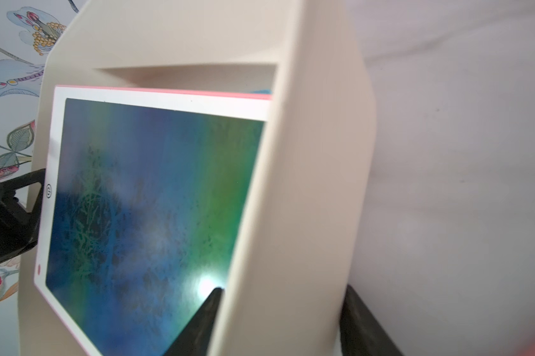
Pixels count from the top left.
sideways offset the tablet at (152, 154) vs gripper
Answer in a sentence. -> For the fingers to line up with the tablet at (152, 154), the hand should shift 3.0 inches left.
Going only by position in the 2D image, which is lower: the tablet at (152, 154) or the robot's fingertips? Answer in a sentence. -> In the 2D image, the robot's fingertips appear lower than the tablet at (152, 154).
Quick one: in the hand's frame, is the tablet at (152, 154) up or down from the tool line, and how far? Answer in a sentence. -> In gripper coordinates, the vertical delta from the gripper's pointing axis to the tablet at (152, 154) is 1.8 inches up.
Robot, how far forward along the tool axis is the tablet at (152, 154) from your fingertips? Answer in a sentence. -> The gripper's remaining advance to be level with the tablet at (152, 154) is 2.4 inches.
